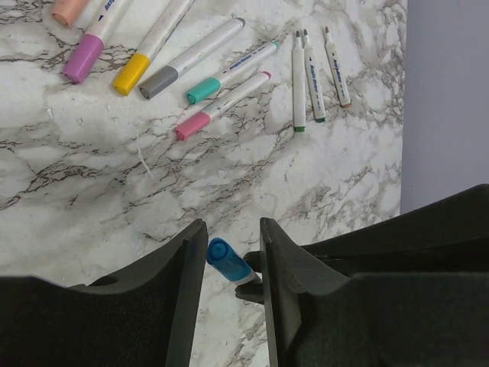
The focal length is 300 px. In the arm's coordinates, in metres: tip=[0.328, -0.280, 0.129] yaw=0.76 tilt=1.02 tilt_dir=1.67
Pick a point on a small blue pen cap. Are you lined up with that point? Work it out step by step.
Small blue pen cap: at (225, 260)
Spot straight below the gripper: (131, 198)
Gap right in the picture ≈ -0.009 m (as if seen from straight overhead; perspective puts the point's pixel right of the landing spot)
Gap up in the picture ≈ -0.015 m
Picture right, in the arm's axes = (cos(yaw), sin(yaw)) = (cos(0.76), sin(0.76)) = (0.725, 0.689)
Picture up, in the arm's axes = (-sin(yaw), cos(yaw)) = (-0.689, 0.725)
Move = gap right × picture right + gap up × picture up = -0.009 × (0.725, 0.689) + (-0.015) × (-0.689, 0.725) = (0.004, -0.017) m
Goal = tip + move = (0.328, -0.280) + (0.004, -0.017) = (0.332, -0.297) m
Distance to move = √(0.004² + (-0.017)²) = 0.017 m
Lined up (within 0.02 m)? 0.017 < 0.02, so yes
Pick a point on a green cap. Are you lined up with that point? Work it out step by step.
Green cap: at (206, 88)
Spot straight below the gripper: (131, 198)
Gap right in the picture ≈ 0.065 m
Gap up in the picture ≈ 0.087 m
Picture right, in the arm's axes = (cos(yaw), sin(yaw)) = (cos(0.76), sin(0.76)) = (0.725, 0.689)
Picture up, in the arm's axes = (-sin(yaw), cos(yaw)) = (-0.689, 0.725)
Move = gap right × picture right + gap up × picture up = 0.065 × (0.725, 0.689) + 0.087 × (-0.689, 0.725) = (-0.013, 0.108) m
Goal = tip + move = (0.328, -0.280) + (-0.013, 0.108) = (0.315, -0.172) m
Distance to move = √((-0.013)² + 0.108²) = 0.109 m
Lined up (within 0.02 m)? 0.109 ≥ 0.02, so no
